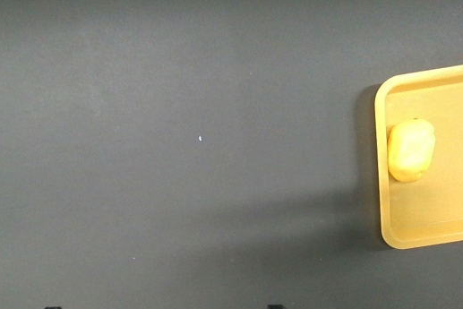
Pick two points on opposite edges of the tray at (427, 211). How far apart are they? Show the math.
Actual size ≈ 26.2 cm
Edges: (423, 72), (423, 245)
Size in the image = 245 − 72 = 173 px
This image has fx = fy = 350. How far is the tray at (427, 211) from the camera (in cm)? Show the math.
Distance from the camera = focal length × actual size / size in the image = 350 × 26.2 / 173 = 53.0 cm
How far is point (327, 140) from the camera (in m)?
0.533
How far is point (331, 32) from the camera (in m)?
0.506
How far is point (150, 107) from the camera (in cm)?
52.3
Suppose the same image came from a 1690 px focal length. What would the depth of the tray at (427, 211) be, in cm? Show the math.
Distance from the camera = focal length × actual size / size in the image = 1690 × 26.2 / 173 = 255.9 cm
